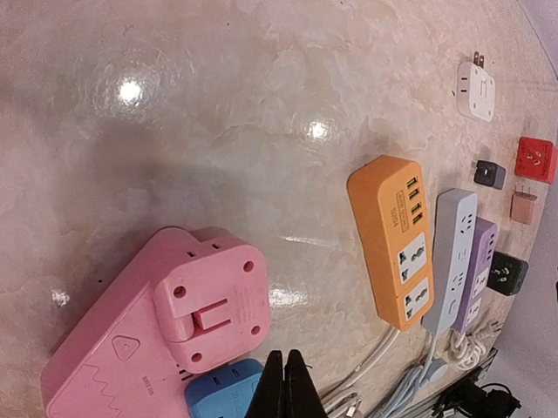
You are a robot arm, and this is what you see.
gripper approach offset of the blue plug near x=221, y=394: 2.9 centimetres
the blue plug near x=221, y=394 L/R of the gripper: left
alignment offset from the tool axis to the white plug near x=475, y=95: right: 19.7 centimetres and up: 8.0 centimetres
the socket near x=456, y=205 left-right offset from the gripper axis: right: 16.5 centimetres
approach-axis distance from the gripper tips to the white plug near x=475, y=95: 21.4 centimetres
the socket near x=456, y=205 camera distance: 25.7 centimetres
Wrist image vertical direction from the gripper axis for the blue plug near x=221, y=394: down
